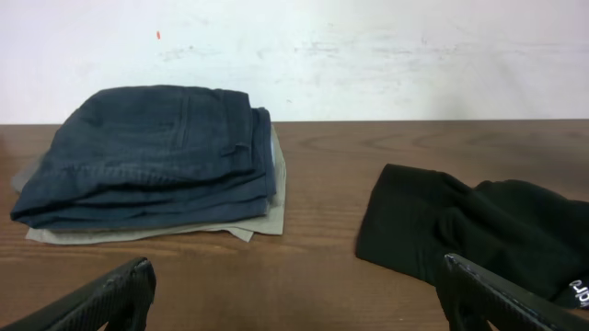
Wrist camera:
[INFO] lateral gap from the jaws to the dark cloth at x=158, y=157: 157 mm left
[INFO] left/right shift for the black garment at x=506, y=223: 231 mm right
[INFO] forward TCP travel left to the dark cloth at x=158, y=157: 238 mm
